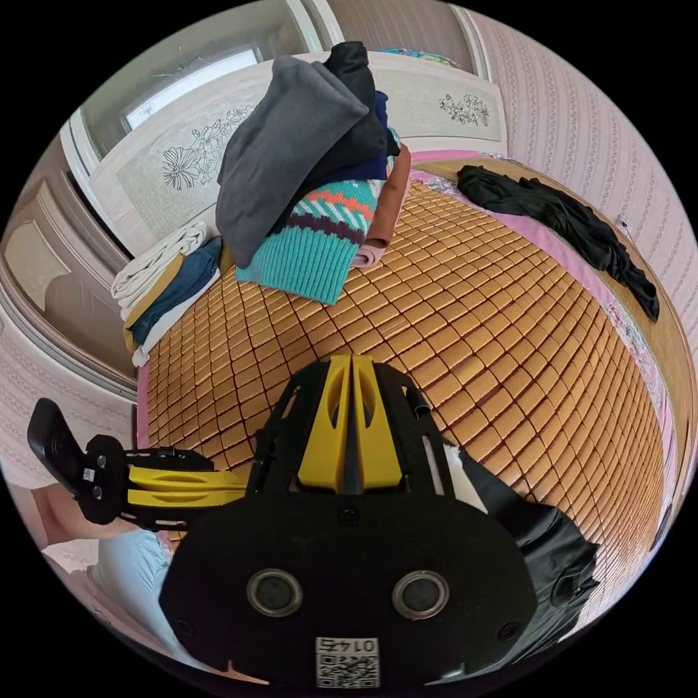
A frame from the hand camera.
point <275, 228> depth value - 24.7 centimeters
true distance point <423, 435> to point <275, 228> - 30.6 centimeters
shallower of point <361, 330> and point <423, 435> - point <423, 435>
